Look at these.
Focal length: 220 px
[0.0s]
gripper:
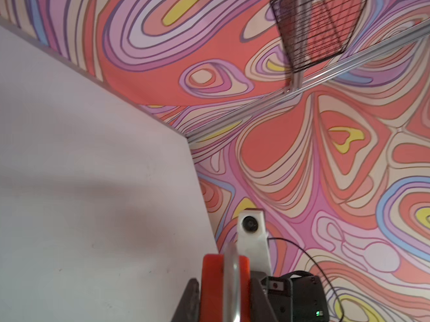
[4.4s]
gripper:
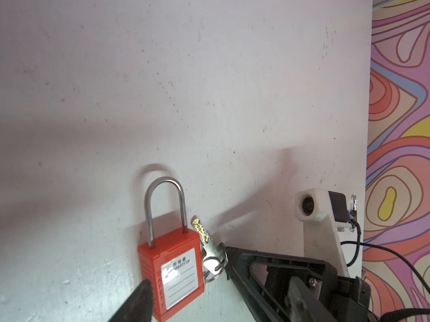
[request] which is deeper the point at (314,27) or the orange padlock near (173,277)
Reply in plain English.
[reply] As for the point at (314,27) and the orange padlock near (173,277), the farther away is the point at (314,27).
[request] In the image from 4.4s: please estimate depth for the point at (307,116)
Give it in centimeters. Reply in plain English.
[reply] The camera depth at the point at (307,116) is 31.6 cm.
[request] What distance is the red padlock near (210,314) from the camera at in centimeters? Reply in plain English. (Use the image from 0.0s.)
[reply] The z-distance from the camera to the red padlock near (210,314) is 7.7 cm.
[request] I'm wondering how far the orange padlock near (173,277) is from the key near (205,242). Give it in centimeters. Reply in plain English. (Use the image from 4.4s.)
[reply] The real-world distance between the key near (205,242) and the orange padlock near (173,277) is approximately 4.9 cm.
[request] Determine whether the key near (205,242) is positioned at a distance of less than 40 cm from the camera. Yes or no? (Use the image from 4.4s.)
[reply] yes
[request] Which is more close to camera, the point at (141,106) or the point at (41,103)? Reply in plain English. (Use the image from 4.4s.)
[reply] Measured from the camera, the closer of the point at (141,106) and the point at (41,103) is the point at (41,103).
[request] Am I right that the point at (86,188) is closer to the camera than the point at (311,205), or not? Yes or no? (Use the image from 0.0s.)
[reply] yes
